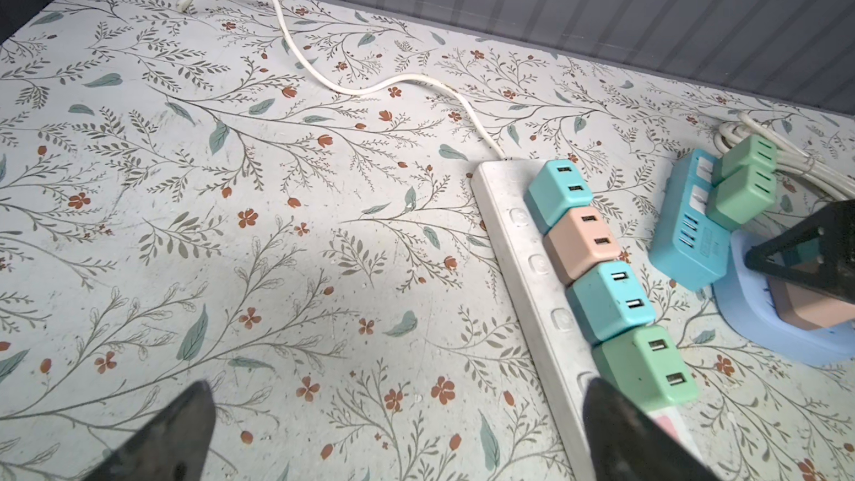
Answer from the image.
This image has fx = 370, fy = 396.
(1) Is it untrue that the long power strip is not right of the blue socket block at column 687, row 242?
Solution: no
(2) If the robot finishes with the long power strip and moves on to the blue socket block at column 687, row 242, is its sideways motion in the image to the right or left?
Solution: right
